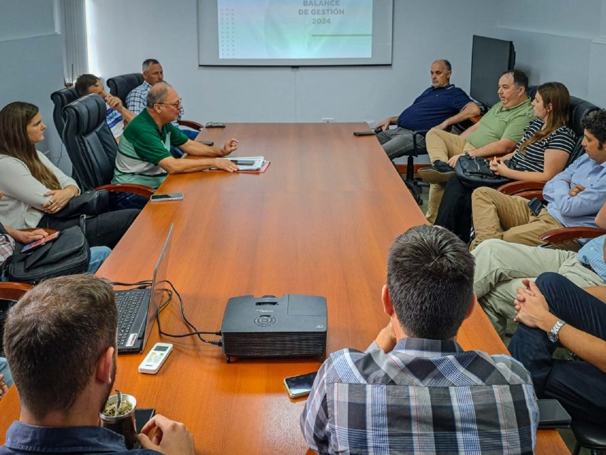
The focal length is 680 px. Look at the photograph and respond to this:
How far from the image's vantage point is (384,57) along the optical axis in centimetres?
691

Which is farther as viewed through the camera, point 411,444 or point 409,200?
point 409,200

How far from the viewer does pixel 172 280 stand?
7.31 feet

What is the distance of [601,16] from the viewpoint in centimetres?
419

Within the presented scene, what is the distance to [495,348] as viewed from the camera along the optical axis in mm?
1815

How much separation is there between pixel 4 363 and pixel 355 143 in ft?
9.21

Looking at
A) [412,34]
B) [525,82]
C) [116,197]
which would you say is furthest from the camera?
[412,34]

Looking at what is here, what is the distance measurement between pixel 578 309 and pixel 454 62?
504cm

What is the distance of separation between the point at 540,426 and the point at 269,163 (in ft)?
8.80

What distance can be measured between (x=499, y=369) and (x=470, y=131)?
4367 mm

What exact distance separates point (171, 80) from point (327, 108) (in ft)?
5.35

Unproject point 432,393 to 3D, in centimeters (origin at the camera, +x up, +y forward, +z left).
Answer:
(-29, 121, -23)

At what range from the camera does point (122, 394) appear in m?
1.46

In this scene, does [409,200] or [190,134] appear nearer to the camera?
[409,200]

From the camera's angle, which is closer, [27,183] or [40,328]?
[40,328]

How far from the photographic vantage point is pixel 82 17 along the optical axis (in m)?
6.74

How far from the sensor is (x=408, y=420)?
1198 millimetres

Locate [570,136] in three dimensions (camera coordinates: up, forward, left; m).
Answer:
(0.51, 3.81, -1.51)

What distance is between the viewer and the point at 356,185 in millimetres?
3427

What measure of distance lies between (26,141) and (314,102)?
4097mm

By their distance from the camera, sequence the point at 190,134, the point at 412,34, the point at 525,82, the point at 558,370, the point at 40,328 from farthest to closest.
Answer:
the point at 412,34
the point at 190,134
the point at 525,82
the point at 558,370
the point at 40,328

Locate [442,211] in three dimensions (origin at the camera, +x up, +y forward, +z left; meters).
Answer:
(0.10, 4.33, -0.89)

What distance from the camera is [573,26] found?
4782mm
